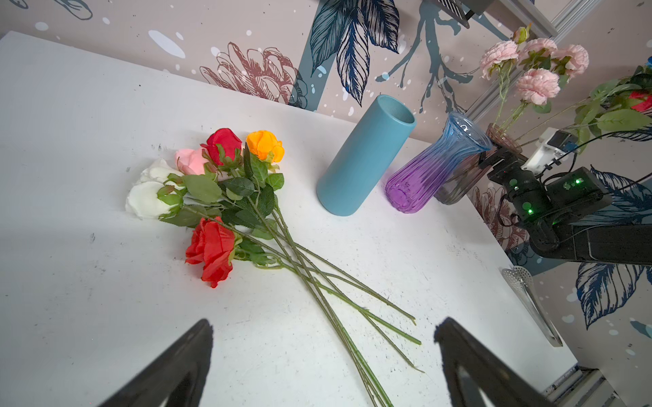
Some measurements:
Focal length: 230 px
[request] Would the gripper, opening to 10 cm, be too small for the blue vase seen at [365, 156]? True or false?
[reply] False
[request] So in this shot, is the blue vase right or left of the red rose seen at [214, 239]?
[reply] Right
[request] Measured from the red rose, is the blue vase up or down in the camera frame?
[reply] Up
